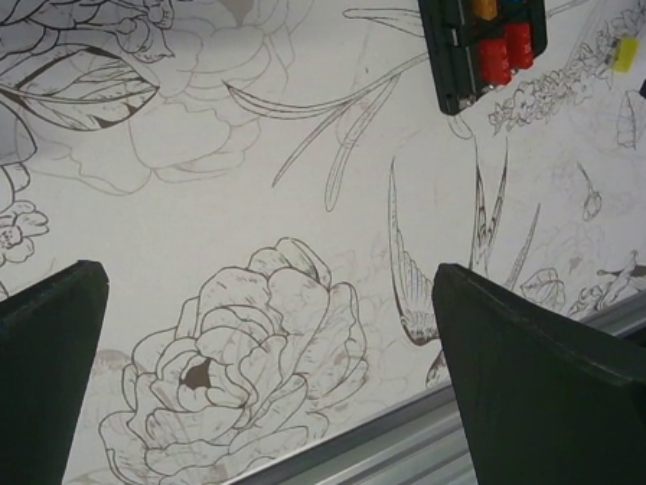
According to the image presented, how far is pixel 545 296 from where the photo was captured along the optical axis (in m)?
0.398

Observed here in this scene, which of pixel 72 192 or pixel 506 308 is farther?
pixel 72 192

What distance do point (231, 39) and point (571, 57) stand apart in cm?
20.4

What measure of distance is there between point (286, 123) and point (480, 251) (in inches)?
6.36

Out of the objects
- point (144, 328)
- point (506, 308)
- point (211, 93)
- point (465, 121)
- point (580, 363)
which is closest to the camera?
point (580, 363)

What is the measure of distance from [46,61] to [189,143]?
56 mm

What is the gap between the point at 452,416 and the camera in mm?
390

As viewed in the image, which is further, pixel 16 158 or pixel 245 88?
pixel 245 88

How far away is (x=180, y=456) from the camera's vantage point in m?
0.262

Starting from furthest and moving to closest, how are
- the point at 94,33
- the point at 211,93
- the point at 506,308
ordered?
1. the point at 211,93
2. the point at 94,33
3. the point at 506,308

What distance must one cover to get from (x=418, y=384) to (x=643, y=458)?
28.7cm

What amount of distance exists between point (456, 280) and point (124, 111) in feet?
0.390

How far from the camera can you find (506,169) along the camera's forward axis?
315mm

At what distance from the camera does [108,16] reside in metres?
0.166

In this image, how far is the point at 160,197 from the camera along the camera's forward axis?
0.202 metres

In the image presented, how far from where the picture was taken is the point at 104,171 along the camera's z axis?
0.185 meters

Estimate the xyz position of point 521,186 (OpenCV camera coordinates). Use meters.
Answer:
(0.112, -0.032, 0.330)

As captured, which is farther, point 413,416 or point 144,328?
point 413,416

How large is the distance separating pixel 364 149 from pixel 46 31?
0.137 m

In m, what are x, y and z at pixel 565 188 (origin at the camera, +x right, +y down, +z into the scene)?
(0.148, -0.034, 0.358)

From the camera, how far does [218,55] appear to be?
7.56 inches

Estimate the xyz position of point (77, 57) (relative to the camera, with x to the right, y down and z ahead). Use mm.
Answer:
(-76, -57, 165)

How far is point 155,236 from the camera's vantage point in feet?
0.679
